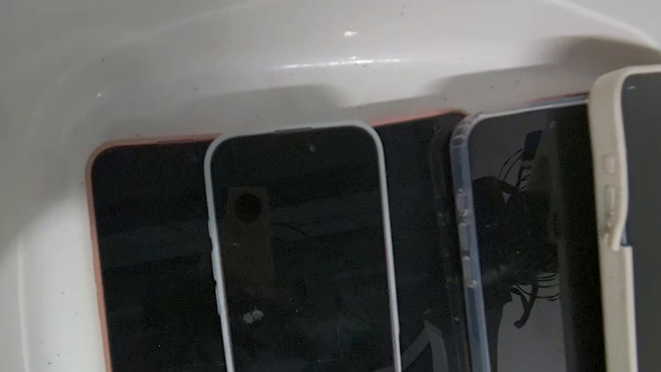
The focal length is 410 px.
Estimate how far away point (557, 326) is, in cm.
18.9
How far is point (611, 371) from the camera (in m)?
0.185
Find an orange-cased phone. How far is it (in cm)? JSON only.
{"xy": [150, 308], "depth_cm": 16.7}
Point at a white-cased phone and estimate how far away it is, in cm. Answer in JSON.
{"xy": [305, 308], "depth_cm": 17.0}
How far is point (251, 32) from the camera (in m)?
0.165
